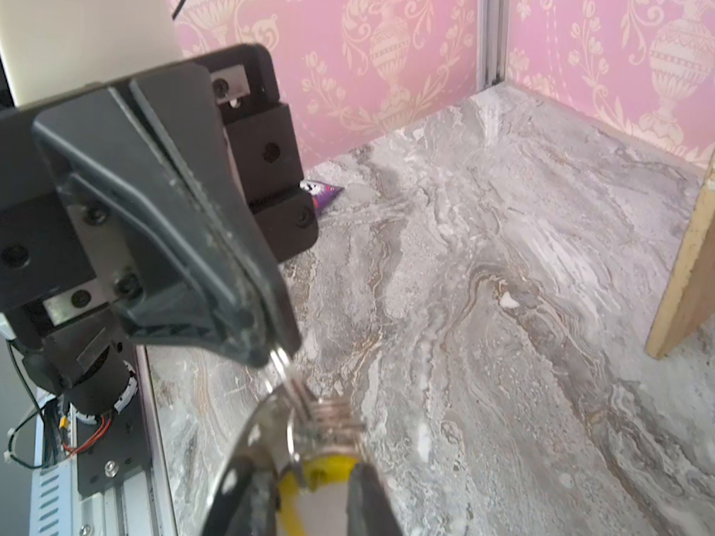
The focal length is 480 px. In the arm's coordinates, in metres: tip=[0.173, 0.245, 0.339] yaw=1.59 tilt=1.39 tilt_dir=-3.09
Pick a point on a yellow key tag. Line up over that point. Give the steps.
Yellow key tag: pixel (313, 515)
Where the gripper would land: (307, 499)
Error right in the image ≈ 0.001 m
Error up in the image ≈ -0.001 m
Image right, in the arm's axes = (cos(yaw), sin(yaw)) = (cos(1.59), sin(1.59)) = (-0.019, 1.000)
Image up, in the arm's axes = (-sin(yaw), cos(yaw)) = (-1.000, -0.019)
Move = error right × image right + error up × image up = 0.001 × (-0.019, 1.000) + (-0.001) × (-1.000, -0.019) = (0.001, 0.001) m
Target = tip + move = (0.173, 0.245) + (0.001, 0.001) = (0.174, 0.246) m
Length of the move = √(0.001² + 0.001²) = 0.001 m
Lined up before moving (within 0.02 m)? 0.001 < 0.02, so yes
